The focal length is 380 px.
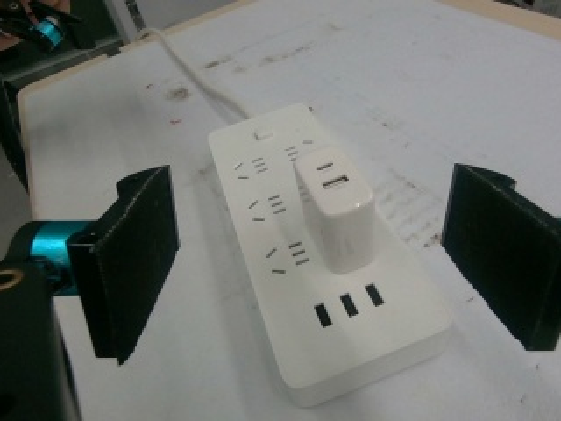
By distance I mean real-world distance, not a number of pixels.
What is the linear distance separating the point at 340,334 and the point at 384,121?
211mm

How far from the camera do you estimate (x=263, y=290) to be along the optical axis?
204mm

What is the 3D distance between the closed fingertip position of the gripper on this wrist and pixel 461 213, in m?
0.042

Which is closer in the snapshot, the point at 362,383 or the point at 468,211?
the point at 468,211

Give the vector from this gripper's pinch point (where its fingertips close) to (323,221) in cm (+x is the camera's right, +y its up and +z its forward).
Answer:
(1.1, 0.1, 6.3)

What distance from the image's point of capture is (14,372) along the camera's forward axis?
0.164 feet

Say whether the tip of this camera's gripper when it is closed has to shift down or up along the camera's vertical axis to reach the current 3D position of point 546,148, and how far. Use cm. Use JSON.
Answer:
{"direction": "up", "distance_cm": 5.2}

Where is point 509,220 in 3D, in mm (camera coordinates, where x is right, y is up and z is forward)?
(51, -2, 85)

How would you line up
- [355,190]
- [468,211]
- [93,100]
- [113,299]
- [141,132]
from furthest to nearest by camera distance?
[93,100], [141,132], [355,190], [468,211], [113,299]

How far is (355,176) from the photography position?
0.180 m

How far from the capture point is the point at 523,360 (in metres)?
0.186

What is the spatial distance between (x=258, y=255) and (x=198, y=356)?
0.067 meters

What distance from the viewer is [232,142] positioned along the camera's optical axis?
298mm

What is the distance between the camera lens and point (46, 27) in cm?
26.4

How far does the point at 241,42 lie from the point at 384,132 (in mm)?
266

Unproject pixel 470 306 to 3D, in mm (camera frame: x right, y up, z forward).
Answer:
(104, -52, 208)

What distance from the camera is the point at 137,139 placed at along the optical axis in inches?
14.95

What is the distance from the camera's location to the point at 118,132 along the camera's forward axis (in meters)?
0.397

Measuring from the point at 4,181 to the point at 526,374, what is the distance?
2085mm

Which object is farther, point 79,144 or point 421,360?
point 79,144

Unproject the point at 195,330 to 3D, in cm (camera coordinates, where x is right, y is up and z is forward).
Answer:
(-5.1, -7.2, 22.9)

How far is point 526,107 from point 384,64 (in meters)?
0.143

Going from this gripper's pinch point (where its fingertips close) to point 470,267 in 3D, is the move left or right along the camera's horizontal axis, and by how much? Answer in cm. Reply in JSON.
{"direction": "right", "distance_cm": 4.1}

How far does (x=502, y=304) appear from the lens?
0.291 feet

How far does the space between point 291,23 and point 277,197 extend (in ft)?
1.148

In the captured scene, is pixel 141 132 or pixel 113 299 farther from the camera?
pixel 141 132

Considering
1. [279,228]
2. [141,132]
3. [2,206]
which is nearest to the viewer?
[279,228]
